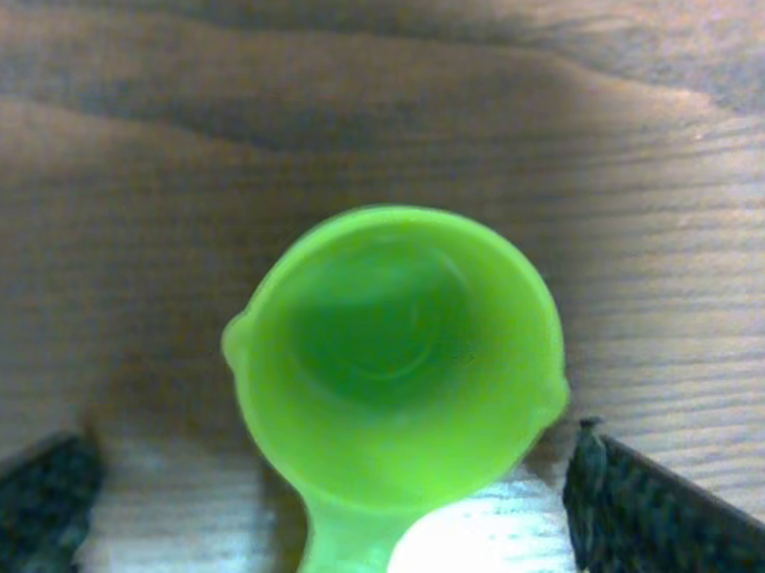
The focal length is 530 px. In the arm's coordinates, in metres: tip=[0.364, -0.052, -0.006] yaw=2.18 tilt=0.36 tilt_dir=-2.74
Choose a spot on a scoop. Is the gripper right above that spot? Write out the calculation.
Scoop: at (392, 344)
Where the gripper would land: (328, 468)
Gap right in the picture: about 0.012 m
Gap up in the picture: about 0.022 m
Picture right, in the arm's axes = (cos(yaw), sin(yaw)) = (cos(2.18), sin(2.18)) = (-0.572, 0.820)
Picture up, in the arm's axes = (-sin(yaw), cos(yaw)) = (-0.820, -0.572)
Move = gap right * picture right + gap up * picture up = 0.012 * (-0.572, 0.820) + 0.022 * (-0.820, -0.572) = (-0.025, -0.003) m
New position = tip + move = (0.364, -0.052) + (-0.025, -0.003) = (0.339, -0.055) m
Length of the move = sqrt((-0.025)^2 + (-0.003)^2) = 0.025 m
Lined up (within 0.02 m)? 0.025 >= 0.02, so no
